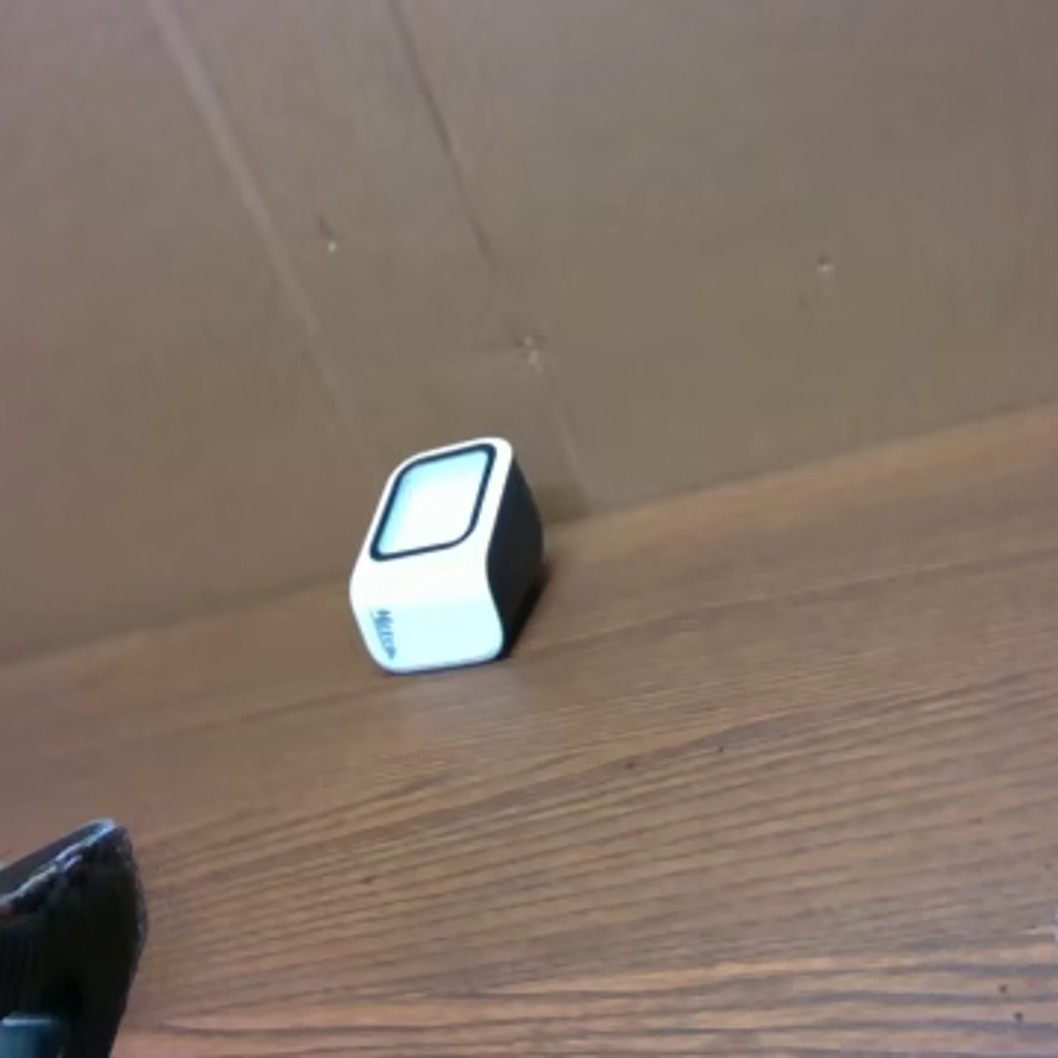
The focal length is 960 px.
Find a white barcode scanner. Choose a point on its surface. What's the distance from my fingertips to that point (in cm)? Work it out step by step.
Where the fingertips would meet: pixel (594, 875), depth ≈ 9.5 cm
White barcode scanner: pixel (445, 577), depth ≈ 51.4 cm
Ahead = object depth - fingertip depth = 51.4 - 9.5 = 41.9 cm
Right of the fingertips ≈ -8.1 cm
Down from the fingertips ≈ -0.7 cm
Straight-line distance = sqrt(ahead^2 + right^2 + down^2) = sqrt(41.9^2 + (-8.1)^2 + (-0.7)^2) = 42.7 cm
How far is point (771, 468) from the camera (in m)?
0.630
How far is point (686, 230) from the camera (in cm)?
57.3
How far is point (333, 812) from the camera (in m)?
0.455
